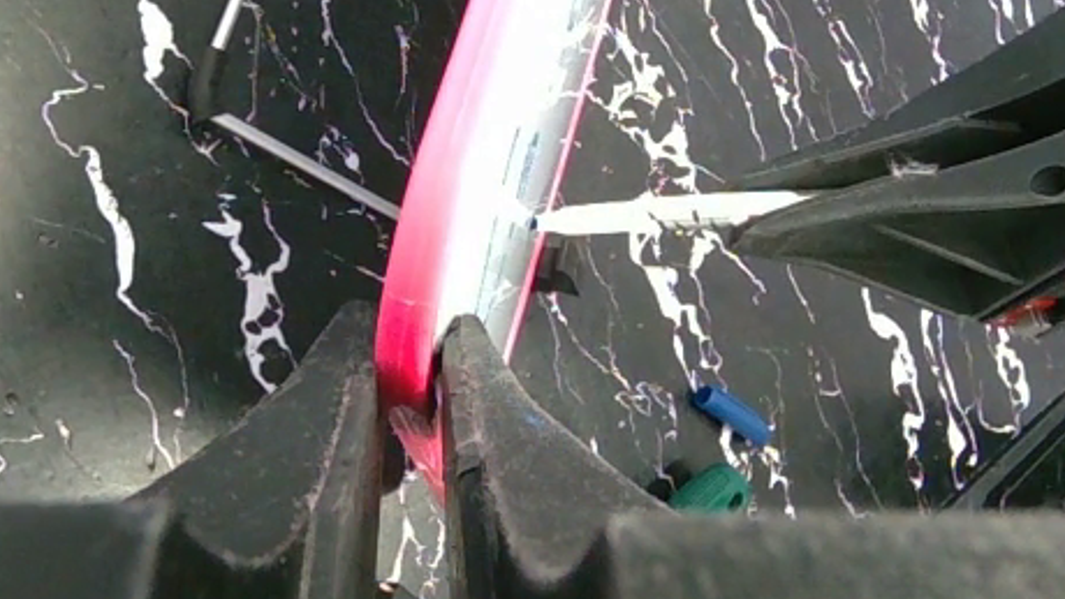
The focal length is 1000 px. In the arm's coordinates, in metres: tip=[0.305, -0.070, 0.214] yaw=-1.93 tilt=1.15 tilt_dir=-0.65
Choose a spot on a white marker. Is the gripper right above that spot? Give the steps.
White marker: pixel (677, 211)
Going straight down, the gripper lands at: (72, 360)
Error right in the picture ≈ 0.132 m
Error up in the picture ≈ 0.040 m
Picture right, in the arm's axes = (cos(yaw), sin(yaw)) = (cos(-1.93), sin(-1.93)) = (-0.352, -0.936)
Picture up, in the arm's axes = (-sin(yaw), cos(yaw)) = (0.936, -0.352)
Move = error right * picture right + error up * picture up = 0.132 * (-0.352, -0.936) + 0.040 * (0.936, -0.352) = (-0.009, -0.138) m
New position = tip + move = (0.305, -0.070) + (-0.009, -0.138) = (0.296, -0.208) m
Distance to move = sqrt((-0.009)^2 + (-0.138)^2) = 0.138 m
Lined up (within 0.02 m)? 0.138 >= 0.02, so no
